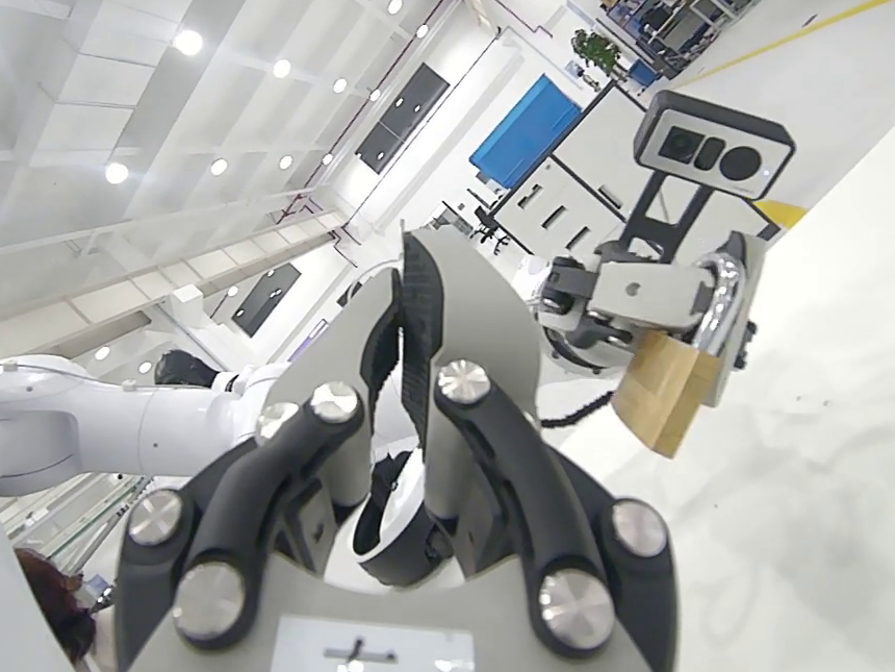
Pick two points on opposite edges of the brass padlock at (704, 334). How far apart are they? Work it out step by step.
Real size ~ 6.0 cm
Endpoints: (632, 430), (747, 278)
Apparent size = sqrt((747 - 632)**2 + (430 - 278)**2) = 191 px
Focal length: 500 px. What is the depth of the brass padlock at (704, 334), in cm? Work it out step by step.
Depth = focal length * real size / apparent size = 500 * 6.0 / 191 = 15.7 cm
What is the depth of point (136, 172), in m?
4.489
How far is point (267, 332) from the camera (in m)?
6.425
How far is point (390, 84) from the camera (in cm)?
640.5
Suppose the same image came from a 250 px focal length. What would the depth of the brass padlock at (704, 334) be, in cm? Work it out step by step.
Depth = focal length * real size / apparent size = 250 * 6.0 / 191 = 7.9 cm
